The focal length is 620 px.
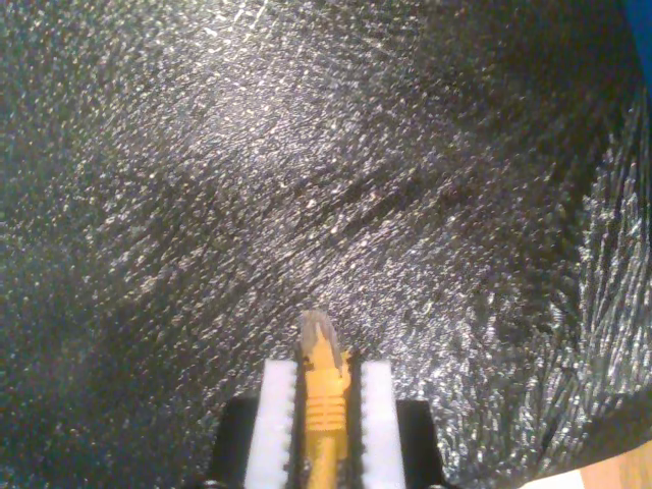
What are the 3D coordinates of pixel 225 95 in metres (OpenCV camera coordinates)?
(-0.056, -0.077, 0.325)

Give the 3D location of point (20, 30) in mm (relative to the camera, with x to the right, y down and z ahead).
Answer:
(-158, -107, 314)

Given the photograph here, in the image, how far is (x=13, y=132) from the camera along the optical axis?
31.4 cm

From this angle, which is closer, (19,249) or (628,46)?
(19,249)

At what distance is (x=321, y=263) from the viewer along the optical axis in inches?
12.80

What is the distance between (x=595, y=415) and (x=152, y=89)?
290 mm

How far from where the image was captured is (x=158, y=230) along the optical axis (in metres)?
0.319

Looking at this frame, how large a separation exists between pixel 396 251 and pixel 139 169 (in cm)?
14.0

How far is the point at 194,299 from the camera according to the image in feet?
1.043

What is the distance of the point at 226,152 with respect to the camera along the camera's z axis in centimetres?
32.4

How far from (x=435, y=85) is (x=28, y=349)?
24.9cm

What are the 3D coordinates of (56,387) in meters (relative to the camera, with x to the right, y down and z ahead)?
(-0.136, 0.072, 0.308)

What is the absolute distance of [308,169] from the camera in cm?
32.8

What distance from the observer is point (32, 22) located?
31.5 cm

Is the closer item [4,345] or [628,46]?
[4,345]

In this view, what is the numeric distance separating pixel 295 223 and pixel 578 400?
0.177 metres

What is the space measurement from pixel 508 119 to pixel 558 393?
0.149 metres

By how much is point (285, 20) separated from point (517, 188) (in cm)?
15.3

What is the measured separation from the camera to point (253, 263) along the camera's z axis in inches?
12.68

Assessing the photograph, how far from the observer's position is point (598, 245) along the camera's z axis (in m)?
0.338

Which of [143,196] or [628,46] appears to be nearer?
[143,196]
